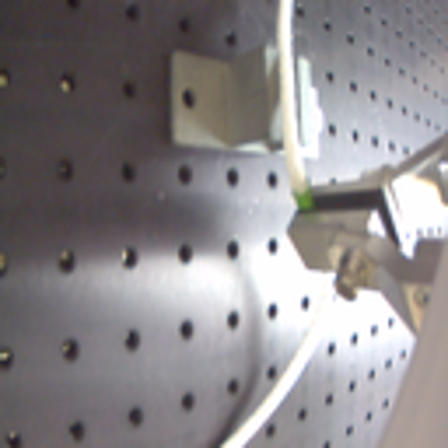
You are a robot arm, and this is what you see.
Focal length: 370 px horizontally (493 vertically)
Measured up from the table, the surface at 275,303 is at 0 mm.
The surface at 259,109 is 24 mm above the table.
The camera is 132 mm above the table.
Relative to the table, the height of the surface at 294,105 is 25 mm.
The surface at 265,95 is 27 mm above the table.
